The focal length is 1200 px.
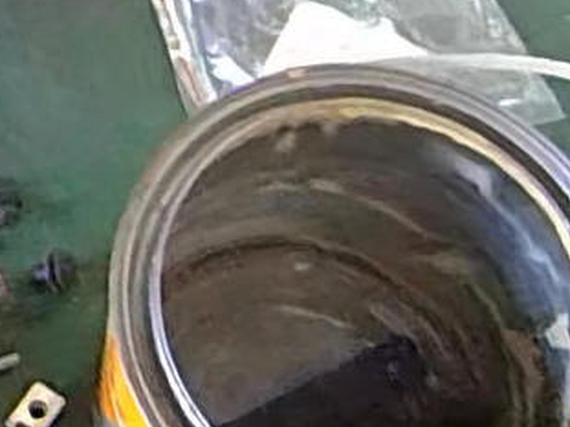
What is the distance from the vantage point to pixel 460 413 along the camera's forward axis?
1.674ft

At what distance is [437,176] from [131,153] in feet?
0.513

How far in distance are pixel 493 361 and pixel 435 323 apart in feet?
0.093

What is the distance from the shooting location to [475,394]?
509mm

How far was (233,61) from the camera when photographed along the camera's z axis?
0.562 metres

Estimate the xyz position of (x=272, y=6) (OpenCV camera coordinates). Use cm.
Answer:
(-0.6, -10.0, 57.6)

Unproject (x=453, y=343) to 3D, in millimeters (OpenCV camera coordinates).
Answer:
(69, 54, 512)

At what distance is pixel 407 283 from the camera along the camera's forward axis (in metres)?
0.519

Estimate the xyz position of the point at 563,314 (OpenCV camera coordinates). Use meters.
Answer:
(0.096, 0.035, 0.432)

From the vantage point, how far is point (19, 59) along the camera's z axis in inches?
21.58

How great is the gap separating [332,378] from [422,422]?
41 mm

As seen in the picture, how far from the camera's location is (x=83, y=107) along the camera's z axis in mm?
543

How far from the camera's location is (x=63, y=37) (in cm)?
55.7

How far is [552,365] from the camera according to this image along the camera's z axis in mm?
447

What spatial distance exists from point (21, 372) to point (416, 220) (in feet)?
0.561

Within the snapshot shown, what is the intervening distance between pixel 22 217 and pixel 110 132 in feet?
0.191

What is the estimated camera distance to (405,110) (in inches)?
15.68
